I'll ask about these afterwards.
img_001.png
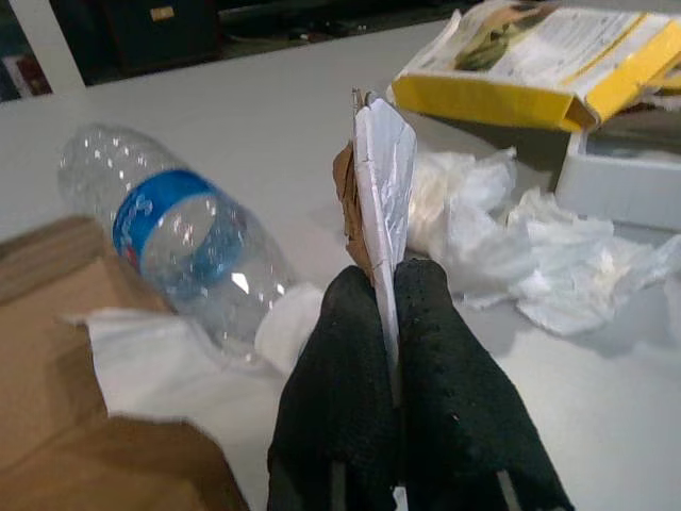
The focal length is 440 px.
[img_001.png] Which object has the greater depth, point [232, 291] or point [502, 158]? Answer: point [502, 158]
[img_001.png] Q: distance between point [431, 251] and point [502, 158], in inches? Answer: 2.6
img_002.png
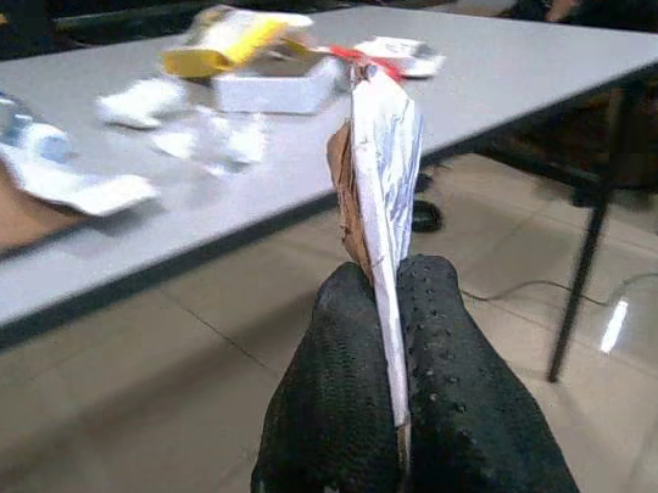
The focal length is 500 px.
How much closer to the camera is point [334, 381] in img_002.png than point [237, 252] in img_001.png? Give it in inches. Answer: 4.2
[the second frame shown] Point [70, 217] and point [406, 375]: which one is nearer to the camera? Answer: point [406, 375]
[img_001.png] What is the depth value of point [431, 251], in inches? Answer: 7.1
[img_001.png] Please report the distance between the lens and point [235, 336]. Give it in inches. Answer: 6.1
